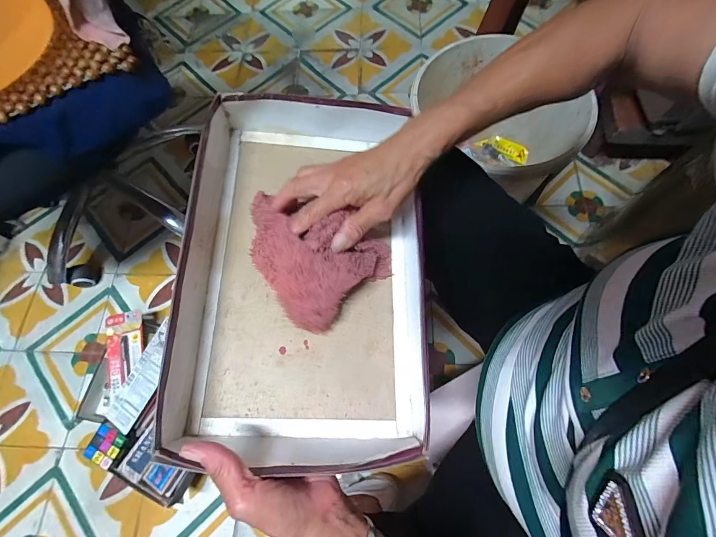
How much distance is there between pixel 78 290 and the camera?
86.9 cm

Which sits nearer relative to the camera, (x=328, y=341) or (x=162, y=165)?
(x=328, y=341)

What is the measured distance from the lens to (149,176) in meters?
0.98

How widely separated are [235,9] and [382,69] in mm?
664

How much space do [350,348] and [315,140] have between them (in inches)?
9.85

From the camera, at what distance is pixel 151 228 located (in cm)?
89.5

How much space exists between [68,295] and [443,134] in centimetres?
102.0

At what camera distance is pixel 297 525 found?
235mm

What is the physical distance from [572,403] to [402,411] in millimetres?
138

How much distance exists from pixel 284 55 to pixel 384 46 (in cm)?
33.4

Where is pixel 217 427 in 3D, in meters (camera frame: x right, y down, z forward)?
(-0.127, 0.143, 0.302)

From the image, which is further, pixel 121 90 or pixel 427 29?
pixel 427 29

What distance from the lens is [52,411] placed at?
0.77m

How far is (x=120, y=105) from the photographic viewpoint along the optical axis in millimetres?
536

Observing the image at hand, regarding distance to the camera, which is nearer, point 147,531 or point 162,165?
point 147,531

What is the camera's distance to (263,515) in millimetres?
229

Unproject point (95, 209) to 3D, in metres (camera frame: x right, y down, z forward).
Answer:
(-0.747, -0.166, 0.952)

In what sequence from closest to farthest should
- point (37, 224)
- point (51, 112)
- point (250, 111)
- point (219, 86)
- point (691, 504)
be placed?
1. point (691, 504)
2. point (250, 111)
3. point (51, 112)
4. point (37, 224)
5. point (219, 86)

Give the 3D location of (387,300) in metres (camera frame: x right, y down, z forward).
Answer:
(0.031, 0.033, 0.348)

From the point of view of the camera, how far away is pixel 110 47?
0.53 metres

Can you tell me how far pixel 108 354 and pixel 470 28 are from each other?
1.43 metres

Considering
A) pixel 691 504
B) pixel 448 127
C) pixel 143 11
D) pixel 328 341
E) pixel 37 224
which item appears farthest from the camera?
pixel 143 11

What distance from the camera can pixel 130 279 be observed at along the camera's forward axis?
865 mm
